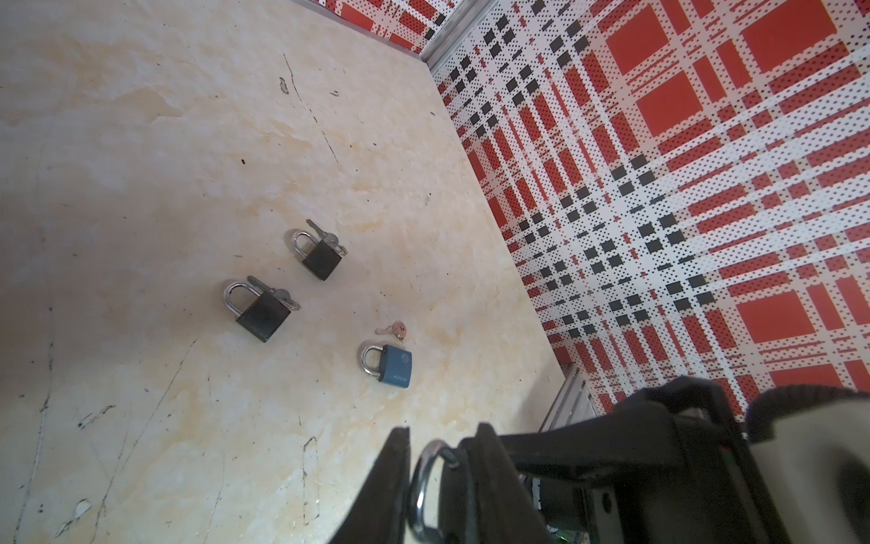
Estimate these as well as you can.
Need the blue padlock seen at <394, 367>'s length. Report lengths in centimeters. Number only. 5.7
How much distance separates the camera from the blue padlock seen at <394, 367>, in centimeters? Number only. 33.0
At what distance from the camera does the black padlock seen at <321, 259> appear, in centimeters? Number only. 31.8
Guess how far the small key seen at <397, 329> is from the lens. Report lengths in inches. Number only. 14.4
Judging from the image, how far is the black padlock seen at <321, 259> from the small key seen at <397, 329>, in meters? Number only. 0.116
